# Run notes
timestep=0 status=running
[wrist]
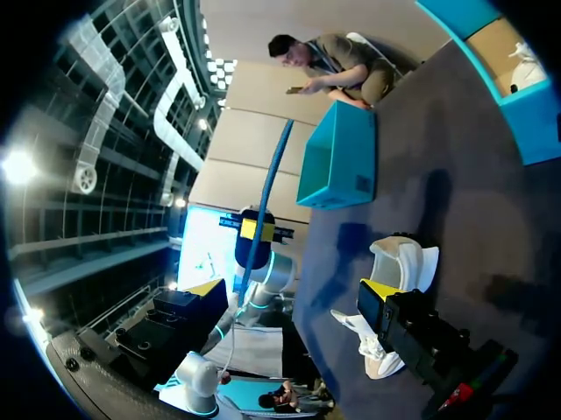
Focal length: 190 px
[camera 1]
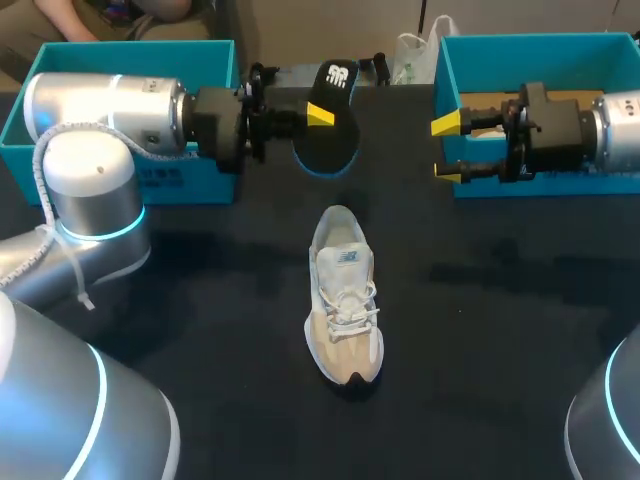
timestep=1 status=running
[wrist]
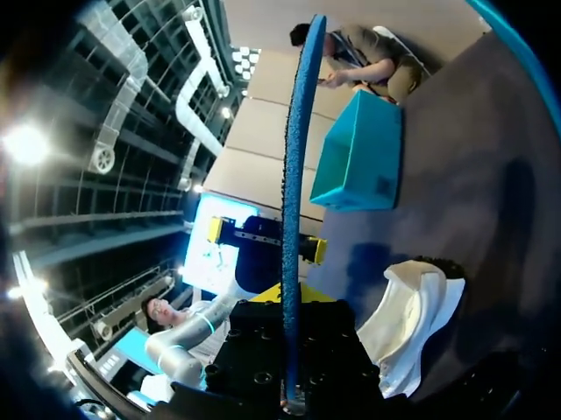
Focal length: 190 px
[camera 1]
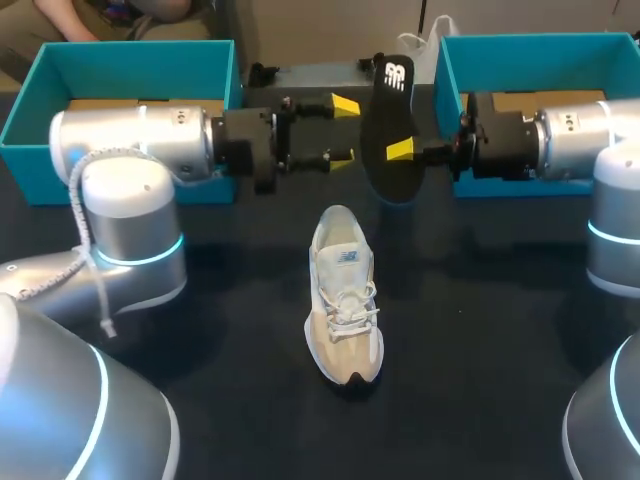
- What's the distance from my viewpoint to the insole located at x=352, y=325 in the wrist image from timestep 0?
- roughly 221 millimeters
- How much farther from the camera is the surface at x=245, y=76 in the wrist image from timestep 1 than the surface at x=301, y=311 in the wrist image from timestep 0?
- 3870 millimeters
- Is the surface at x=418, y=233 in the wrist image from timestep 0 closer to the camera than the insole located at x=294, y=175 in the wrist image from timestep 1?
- no
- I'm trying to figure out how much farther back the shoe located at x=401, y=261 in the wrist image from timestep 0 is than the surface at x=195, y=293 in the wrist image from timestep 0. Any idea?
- roughly 154 millimeters
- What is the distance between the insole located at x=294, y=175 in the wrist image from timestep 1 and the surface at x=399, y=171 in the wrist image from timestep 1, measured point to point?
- roughly 432 millimeters
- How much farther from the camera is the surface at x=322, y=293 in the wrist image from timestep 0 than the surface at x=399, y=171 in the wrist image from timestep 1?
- 293 millimeters
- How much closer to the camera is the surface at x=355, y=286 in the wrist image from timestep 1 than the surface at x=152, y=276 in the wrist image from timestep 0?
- 4270 millimeters
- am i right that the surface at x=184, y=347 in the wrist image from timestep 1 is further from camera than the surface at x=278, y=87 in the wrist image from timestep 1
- no
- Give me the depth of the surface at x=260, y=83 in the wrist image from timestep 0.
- roughly 2078 millimeters
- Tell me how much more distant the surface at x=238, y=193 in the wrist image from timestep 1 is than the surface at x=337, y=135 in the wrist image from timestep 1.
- roughly 1298 millimeters
